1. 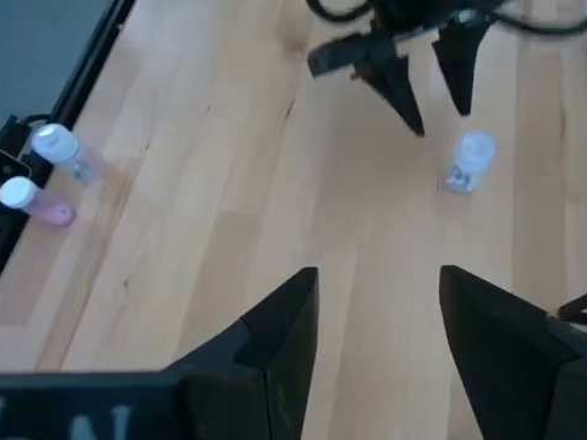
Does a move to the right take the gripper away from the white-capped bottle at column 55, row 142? Yes
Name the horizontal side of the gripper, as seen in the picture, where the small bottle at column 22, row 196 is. left
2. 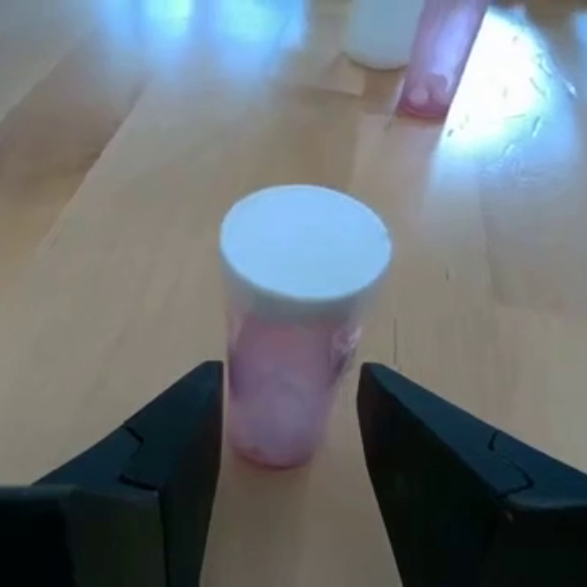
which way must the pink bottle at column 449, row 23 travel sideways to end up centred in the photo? left
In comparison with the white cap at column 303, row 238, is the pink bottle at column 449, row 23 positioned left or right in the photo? right
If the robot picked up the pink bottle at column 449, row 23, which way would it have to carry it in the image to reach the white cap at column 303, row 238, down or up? down
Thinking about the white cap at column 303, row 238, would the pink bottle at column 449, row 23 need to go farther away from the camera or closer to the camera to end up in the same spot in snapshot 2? closer
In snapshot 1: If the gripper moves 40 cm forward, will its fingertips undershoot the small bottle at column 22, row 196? No
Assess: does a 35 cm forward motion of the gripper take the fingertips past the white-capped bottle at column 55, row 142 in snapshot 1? Yes
